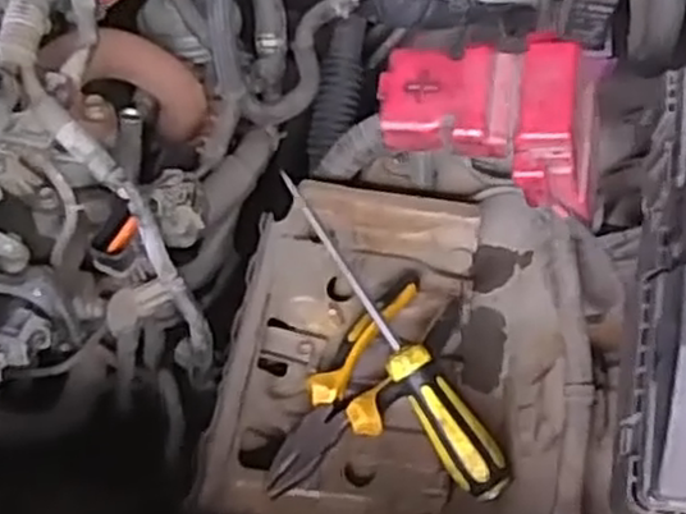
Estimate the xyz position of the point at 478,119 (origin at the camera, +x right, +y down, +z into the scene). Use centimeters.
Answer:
(6.6, -6.7, 43.8)

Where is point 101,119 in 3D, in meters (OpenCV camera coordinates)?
(-0.152, -0.087, 0.592)

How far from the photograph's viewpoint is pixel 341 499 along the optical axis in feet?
1.843

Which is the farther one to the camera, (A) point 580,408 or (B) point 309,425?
(B) point 309,425

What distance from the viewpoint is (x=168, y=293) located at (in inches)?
22.34

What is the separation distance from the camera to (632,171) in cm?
59.3

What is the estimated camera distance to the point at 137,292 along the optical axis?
567mm

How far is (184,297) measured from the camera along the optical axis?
0.567 metres

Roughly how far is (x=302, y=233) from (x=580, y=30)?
24.3 centimetres

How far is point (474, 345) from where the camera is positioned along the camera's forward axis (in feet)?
2.052

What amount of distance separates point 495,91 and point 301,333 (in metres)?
0.249

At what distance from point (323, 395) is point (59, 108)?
23.1 cm

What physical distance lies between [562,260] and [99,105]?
0.307 metres

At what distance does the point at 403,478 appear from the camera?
0.568m

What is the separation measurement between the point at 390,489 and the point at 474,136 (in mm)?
244

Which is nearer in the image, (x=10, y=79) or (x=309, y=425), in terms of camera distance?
(x=10, y=79)

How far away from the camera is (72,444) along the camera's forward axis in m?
0.639

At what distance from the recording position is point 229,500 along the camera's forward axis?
1.846ft

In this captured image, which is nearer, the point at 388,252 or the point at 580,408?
the point at 580,408

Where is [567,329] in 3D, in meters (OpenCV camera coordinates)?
(0.129, 0.042, 0.509)

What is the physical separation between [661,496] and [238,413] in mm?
304

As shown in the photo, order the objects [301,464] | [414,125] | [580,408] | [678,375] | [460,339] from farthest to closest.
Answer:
[460,339]
[301,464]
[580,408]
[414,125]
[678,375]

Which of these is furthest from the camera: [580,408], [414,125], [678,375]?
[580,408]
